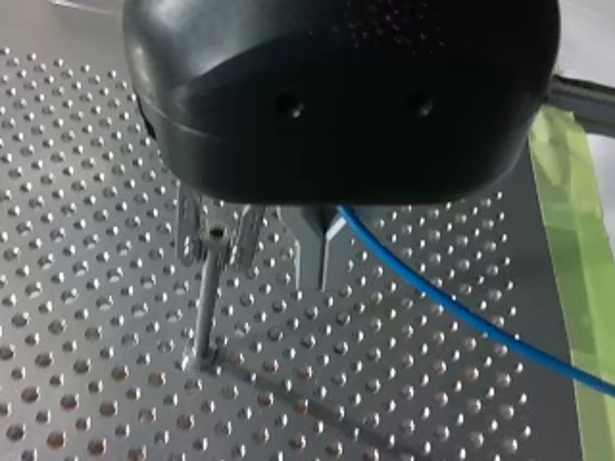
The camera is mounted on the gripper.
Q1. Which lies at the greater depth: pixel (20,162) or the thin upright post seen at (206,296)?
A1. Pixel (20,162).

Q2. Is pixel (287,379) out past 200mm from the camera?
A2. Yep.

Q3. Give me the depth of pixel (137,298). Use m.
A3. About 0.336m.

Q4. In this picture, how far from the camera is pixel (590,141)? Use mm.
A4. About 492mm.

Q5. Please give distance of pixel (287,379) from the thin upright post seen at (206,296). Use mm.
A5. About 89mm.

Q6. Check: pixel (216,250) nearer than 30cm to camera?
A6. Yep.

